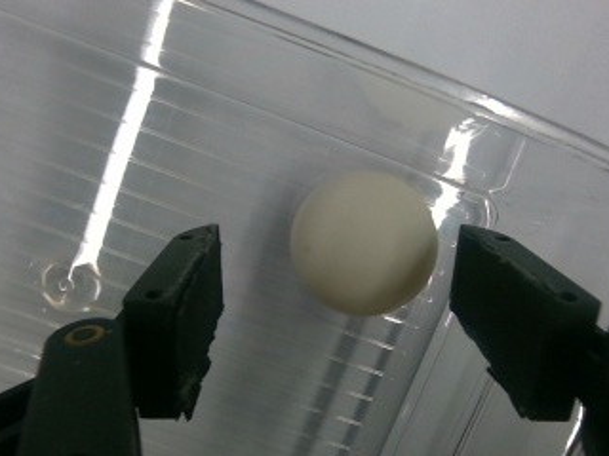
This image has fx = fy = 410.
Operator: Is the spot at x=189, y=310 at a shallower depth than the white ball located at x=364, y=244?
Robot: Yes.
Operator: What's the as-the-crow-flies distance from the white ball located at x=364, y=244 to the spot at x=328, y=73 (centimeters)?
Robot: About 6.1 centimeters.
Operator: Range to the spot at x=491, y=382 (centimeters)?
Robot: About 15.6 centimeters.
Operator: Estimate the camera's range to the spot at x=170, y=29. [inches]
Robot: About 5.1 inches.
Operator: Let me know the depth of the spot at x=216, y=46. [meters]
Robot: About 0.132 meters.
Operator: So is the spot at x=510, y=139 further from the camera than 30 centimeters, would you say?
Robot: No.
